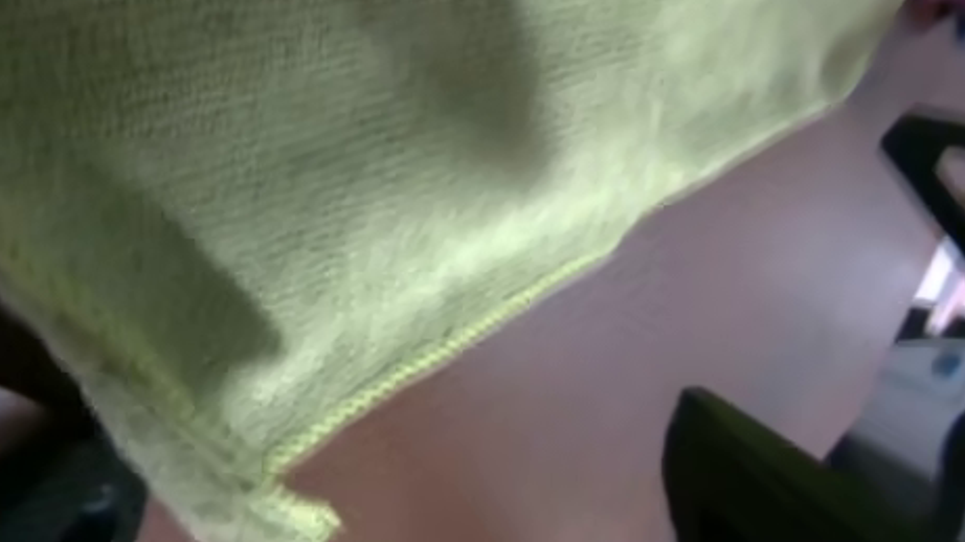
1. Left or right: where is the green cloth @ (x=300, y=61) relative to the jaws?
Left.
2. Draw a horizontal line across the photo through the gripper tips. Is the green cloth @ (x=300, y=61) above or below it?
Above.
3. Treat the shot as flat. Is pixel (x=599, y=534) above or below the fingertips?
Below.
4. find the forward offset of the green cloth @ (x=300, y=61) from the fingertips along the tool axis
2 cm.
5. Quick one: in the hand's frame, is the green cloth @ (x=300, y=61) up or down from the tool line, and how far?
Up by 5 cm.
